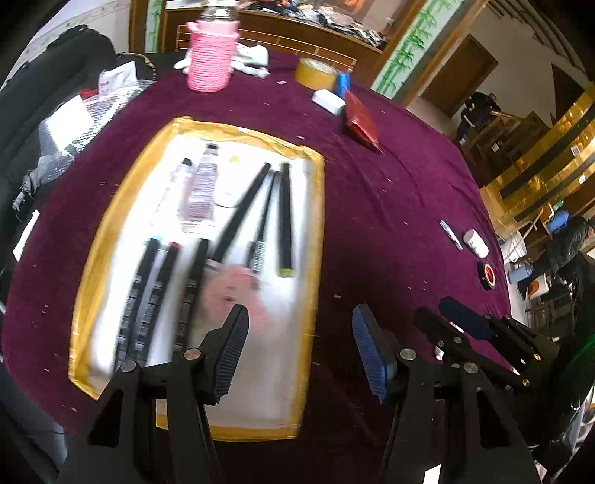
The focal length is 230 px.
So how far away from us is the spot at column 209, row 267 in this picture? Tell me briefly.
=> In camera coordinates, the spot at column 209, row 267 has a depth of 19.3 cm.
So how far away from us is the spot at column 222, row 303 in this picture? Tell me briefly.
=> In camera coordinates, the spot at column 222, row 303 has a depth of 17.1 cm.
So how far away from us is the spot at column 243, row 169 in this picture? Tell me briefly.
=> In camera coordinates, the spot at column 243, row 169 has a depth of 24.5 cm.
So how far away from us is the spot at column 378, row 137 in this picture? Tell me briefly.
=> In camera coordinates, the spot at column 378, row 137 has a depth of 41.8 cm.
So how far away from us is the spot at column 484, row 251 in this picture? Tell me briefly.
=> In camera coordinates, the spot at column 484, row 251 has a depth of 34.9 cm.
